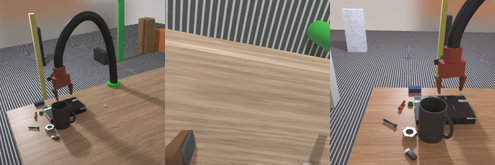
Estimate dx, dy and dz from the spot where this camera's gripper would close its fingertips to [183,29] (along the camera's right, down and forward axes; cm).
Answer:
(-28.6, -26.6, 64.5)

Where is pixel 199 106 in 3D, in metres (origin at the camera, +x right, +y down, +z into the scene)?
(-0.032, 0.016, 0.118)

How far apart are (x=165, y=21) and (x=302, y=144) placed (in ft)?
2.57

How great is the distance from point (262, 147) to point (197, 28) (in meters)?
0.73

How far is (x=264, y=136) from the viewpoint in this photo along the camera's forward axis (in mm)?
133

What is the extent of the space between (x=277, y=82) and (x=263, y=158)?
6.8 cm

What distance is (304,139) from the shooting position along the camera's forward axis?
0.14 meters

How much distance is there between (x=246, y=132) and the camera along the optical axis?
5.12 inches

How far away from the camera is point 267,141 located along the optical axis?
135mm

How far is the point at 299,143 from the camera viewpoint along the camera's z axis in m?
0.14

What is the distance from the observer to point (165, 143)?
0.429 feet

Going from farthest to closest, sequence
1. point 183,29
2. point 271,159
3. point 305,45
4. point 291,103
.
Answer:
point 305,45 → point 183,29 → point 271,159 → point 291,103

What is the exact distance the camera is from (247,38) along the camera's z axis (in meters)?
0.80

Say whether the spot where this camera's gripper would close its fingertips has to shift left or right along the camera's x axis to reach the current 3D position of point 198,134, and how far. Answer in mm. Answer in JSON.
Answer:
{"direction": "left", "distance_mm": 45}

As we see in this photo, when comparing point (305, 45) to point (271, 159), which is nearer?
point (271, 159)

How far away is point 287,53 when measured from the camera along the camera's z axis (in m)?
0.13

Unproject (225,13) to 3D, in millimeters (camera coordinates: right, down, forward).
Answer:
(-92, -290, 746)

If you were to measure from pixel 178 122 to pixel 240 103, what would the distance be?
45mm

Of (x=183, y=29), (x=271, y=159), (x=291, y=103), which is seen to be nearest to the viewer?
(x=291, y=103)

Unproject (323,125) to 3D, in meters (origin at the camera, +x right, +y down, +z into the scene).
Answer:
(0.055, 0.031, 0.131)

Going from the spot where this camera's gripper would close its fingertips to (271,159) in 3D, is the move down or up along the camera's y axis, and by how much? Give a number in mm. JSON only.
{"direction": "down", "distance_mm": 26}

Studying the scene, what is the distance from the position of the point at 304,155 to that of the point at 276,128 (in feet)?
0.12

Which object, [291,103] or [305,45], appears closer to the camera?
[291,103]

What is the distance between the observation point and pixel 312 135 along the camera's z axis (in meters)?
0.14

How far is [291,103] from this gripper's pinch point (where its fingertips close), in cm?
3.0

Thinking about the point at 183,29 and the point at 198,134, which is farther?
the point at 183,29

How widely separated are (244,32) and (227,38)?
0.08 m
